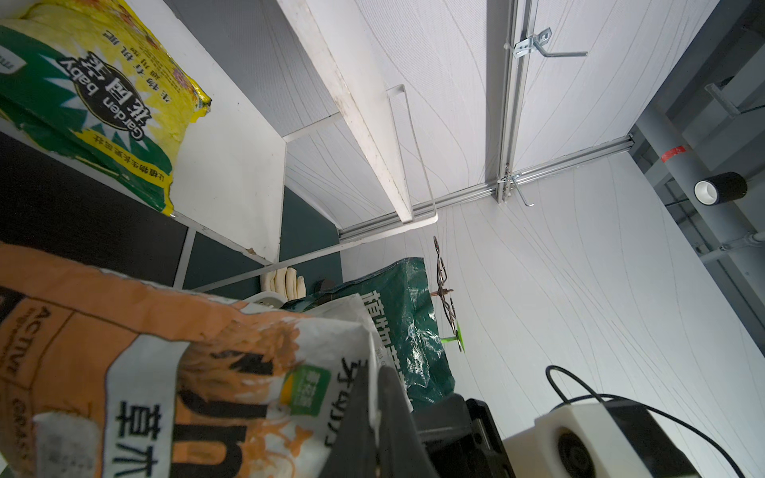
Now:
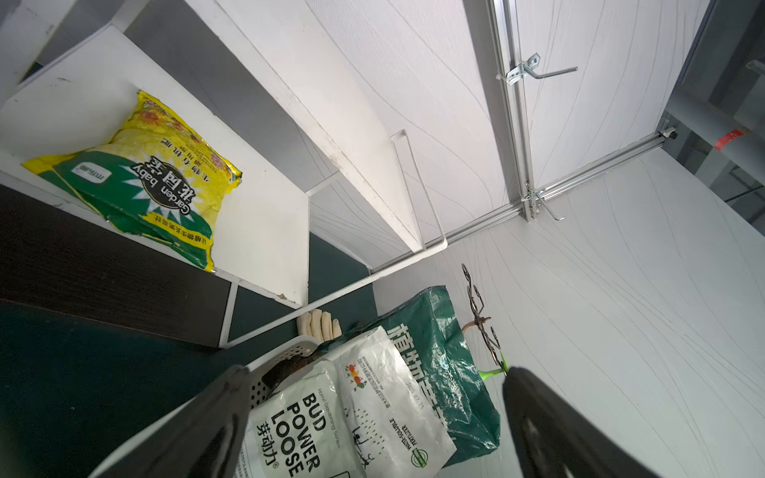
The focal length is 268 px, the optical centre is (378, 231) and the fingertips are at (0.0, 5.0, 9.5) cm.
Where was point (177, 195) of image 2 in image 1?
[126, 112]
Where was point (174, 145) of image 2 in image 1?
[122, 44]
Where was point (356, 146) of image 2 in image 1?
[361, 92]
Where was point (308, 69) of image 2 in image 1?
out of view
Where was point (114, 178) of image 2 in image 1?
[31, 72]
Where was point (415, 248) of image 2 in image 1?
[406, 218]
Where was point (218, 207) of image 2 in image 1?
[181, 137]
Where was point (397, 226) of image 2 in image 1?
[392, 192]
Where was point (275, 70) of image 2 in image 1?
out of view
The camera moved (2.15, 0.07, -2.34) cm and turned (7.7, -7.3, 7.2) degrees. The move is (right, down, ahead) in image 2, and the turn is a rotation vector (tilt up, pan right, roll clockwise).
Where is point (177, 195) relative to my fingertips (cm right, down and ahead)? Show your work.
Same point in image 1: (126, 112)
Lens distortion: small
With the camera's turn undone = (126, 112) rotated by (-7.7, 7.3, -7.2) degrees = (183, 188)
Shift in y = 188 - 195 = -7 px, too small to triangulate
Depth ~ 21.6 cm
Right of the camera ~ -16.2 cm
Down from the camera ~ -2.7 cm
Offset = (right, down, depth) - fingertips = (-16.2, -2.7, 21.6) - (0.0, 5.0, 9.5) = (-16.2, -7.7, 12.1) cm
Would the fingertips close on that exact spot? no
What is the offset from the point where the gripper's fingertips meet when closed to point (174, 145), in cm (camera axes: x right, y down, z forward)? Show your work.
Same point in image 1: (122, 44)
Lens distortion: small, but non-square pixels can throw off triangulation
Depth ~ 22.7 cm
Right of the camera ~ -17.2 cm
Down from the camera ~ -6.8 cm
Offset = (right, down, depth) - fingertips = (-17.2, -6.8, 22.7) - (0.0, 5.0, 9.5) = (-17.2, -11.8, 13.2) cm
Would the fingertips close on that exact spot? no
